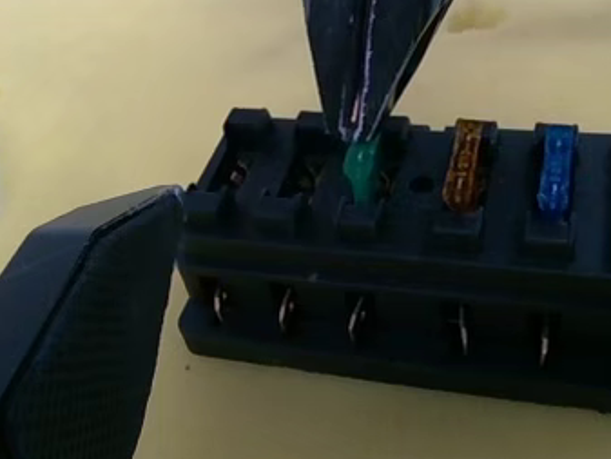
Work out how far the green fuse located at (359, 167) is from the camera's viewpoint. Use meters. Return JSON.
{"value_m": 0.129}
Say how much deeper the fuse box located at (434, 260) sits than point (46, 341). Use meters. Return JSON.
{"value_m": 0.055}
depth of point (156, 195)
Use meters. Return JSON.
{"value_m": 0.099}
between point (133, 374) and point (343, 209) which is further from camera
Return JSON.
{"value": "point (343, 209)"}
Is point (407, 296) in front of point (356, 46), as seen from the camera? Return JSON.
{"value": false}
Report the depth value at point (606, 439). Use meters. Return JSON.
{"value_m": 0.124}
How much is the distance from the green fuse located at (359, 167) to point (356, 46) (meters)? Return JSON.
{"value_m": 0.030}
